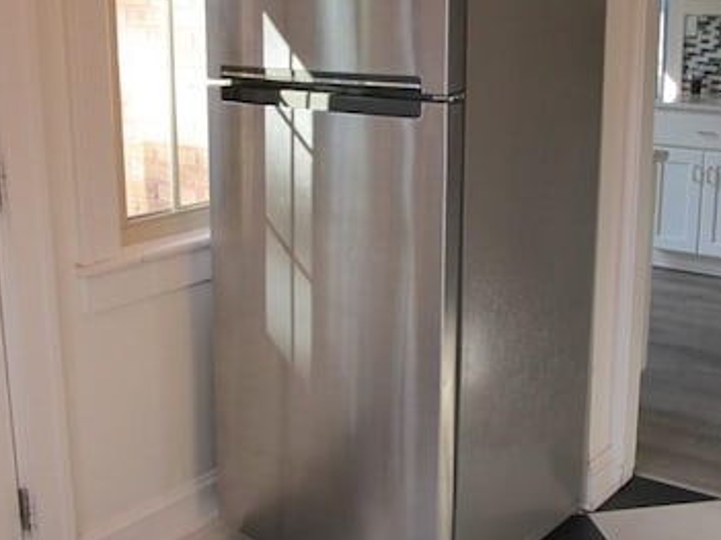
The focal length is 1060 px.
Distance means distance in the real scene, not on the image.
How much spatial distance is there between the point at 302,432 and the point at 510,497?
0.52 meters

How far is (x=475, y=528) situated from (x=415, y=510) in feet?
0.58

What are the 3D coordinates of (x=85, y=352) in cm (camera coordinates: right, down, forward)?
(-61, 18, 242)

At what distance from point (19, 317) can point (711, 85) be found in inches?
173

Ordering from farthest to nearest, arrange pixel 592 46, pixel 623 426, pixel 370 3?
1. pixel 623 426
2. pixel 592 46
3. pixel 370 3

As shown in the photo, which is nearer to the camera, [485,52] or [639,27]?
[485,52]

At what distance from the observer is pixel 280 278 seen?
239cm

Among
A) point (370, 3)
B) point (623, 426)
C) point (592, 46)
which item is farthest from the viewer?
point (623, 426)

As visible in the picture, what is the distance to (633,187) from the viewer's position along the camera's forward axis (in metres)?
2.76

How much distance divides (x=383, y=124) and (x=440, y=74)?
0.54 ft

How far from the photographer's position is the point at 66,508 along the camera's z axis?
243 centimetres

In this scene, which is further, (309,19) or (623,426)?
(623,426)

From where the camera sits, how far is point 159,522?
2.69 metres

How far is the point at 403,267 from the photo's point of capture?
218cm

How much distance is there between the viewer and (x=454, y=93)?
207 cm

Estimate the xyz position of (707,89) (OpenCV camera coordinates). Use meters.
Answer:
(1.89, -0.99, 5.65)

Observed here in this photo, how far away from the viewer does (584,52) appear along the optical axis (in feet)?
8.13

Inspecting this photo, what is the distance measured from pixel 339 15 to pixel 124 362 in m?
0.96

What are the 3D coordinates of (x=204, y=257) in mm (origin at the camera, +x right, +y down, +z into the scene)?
(-385, -31, 2651)

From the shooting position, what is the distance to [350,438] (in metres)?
2.35

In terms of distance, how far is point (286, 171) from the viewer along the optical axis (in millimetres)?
2318

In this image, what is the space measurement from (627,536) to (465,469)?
2.22ft
